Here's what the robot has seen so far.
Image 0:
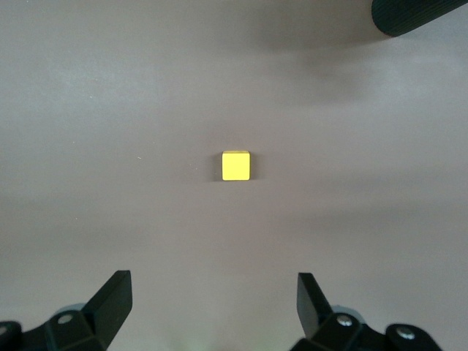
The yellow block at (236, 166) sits twenty inches from the camera.
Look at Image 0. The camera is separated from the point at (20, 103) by twenty-one inches.
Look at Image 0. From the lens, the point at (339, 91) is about twenty-one inches away.
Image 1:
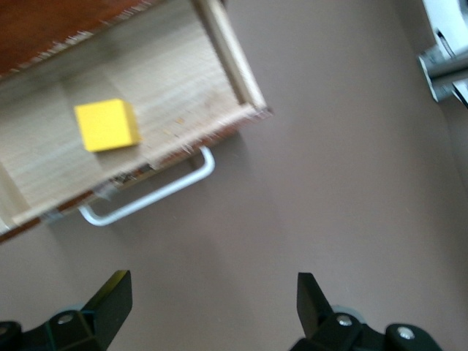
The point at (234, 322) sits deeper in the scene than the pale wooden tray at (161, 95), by seven inches.
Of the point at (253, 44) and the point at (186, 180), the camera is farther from the point at (253, 44).
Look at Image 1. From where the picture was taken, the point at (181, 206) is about nineteen inches away.
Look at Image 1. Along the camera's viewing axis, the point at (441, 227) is twenty-one inches out.
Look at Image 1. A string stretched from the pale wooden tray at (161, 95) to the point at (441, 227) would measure twenty-two inches.
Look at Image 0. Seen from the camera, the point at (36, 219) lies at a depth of twenty-three inches.
